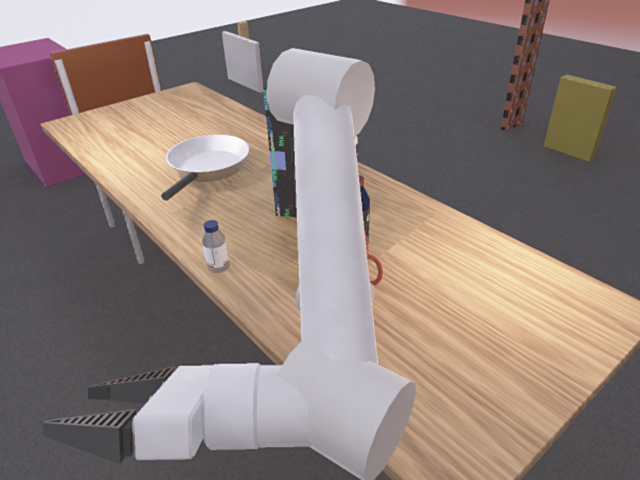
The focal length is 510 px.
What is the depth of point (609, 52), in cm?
457.3
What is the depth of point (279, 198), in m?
1.254
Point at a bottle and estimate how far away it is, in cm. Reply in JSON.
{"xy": [215, 247], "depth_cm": 107.3}
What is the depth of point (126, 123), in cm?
179.6
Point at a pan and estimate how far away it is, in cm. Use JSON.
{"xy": [205, 159], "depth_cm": 154.5}
